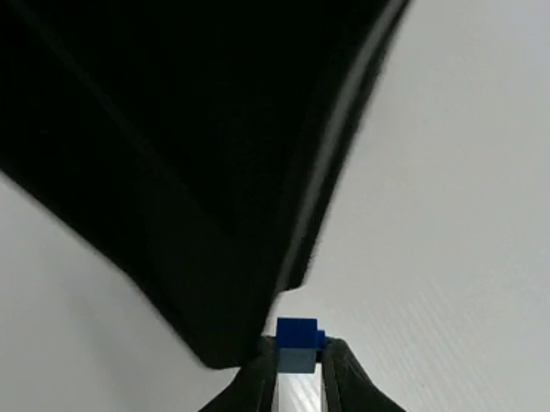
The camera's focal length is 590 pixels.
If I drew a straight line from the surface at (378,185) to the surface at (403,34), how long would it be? It's about 0.09m.
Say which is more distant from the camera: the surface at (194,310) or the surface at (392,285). That would be the surface at (392,285).
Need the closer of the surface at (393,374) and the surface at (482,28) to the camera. The nearer one is the surface at (393,374).
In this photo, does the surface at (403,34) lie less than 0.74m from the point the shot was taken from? yes
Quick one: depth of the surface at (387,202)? The camera is 0.31m from the surface at (387,202).
